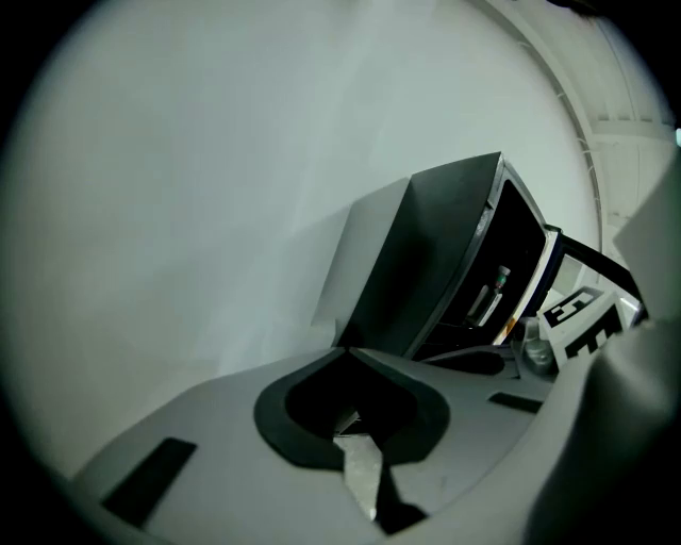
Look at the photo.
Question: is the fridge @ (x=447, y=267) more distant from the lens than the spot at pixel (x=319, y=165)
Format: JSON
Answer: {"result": false}

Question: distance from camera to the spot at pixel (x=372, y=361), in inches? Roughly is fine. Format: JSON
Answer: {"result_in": 4}

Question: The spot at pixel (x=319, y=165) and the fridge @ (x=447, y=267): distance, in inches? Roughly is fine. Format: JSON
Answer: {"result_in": 17}

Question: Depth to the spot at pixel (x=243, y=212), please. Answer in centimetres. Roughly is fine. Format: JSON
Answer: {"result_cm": 41}

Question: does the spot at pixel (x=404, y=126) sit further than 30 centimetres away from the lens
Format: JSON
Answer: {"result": true}

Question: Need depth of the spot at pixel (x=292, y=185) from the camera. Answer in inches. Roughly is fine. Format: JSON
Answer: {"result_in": 16}

